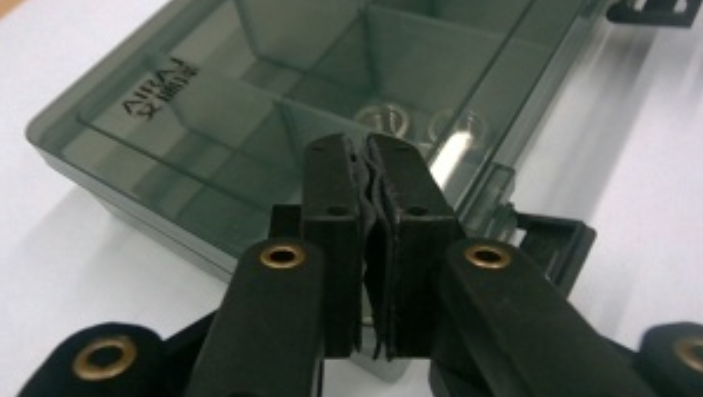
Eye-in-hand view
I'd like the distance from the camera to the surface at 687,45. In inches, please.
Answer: 7.9
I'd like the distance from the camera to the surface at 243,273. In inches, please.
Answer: 2.9
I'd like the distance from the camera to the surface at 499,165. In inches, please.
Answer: 5.3
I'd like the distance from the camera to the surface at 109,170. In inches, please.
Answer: 5.9
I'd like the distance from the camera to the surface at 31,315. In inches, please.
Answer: 6.6
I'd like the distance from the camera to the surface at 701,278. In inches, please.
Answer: 5.8
